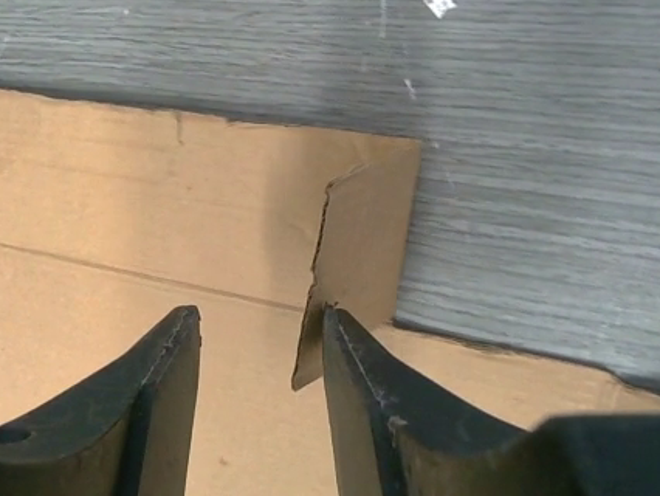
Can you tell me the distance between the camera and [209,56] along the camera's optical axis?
191 millimetres

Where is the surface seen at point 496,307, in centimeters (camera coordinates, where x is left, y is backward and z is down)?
(-5.0, -19.0, 1.8)

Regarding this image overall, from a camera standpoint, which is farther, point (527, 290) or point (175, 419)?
point (527, 290)

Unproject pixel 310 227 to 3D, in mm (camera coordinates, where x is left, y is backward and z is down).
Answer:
(7, -197, -7)

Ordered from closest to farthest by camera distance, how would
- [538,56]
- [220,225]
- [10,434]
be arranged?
[10,434] < [538,56] < [220,225]

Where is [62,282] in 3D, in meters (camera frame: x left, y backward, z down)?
(0.101, -0.221, 0.013)

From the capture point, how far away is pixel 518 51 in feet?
0.570

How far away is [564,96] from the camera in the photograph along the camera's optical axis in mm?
174

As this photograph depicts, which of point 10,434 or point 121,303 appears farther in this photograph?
point 121,303

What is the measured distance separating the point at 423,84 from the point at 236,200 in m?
0.069

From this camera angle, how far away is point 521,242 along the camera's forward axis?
7.27 inches

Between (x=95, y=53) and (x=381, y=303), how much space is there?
4.99 inches

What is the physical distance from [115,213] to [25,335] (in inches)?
2.66

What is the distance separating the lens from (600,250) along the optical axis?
181 millimetres

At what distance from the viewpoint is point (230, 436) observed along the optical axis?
0.720 ft

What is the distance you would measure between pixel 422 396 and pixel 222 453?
0.151 m

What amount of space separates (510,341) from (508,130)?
6.3 centimetres

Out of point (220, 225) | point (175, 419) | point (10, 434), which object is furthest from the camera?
point (220, 225)

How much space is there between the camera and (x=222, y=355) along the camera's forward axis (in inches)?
8.39

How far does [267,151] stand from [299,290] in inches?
1.84

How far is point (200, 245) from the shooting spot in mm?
206

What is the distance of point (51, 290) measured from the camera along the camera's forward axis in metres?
0.223

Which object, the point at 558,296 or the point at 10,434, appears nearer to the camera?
the point at 10,434
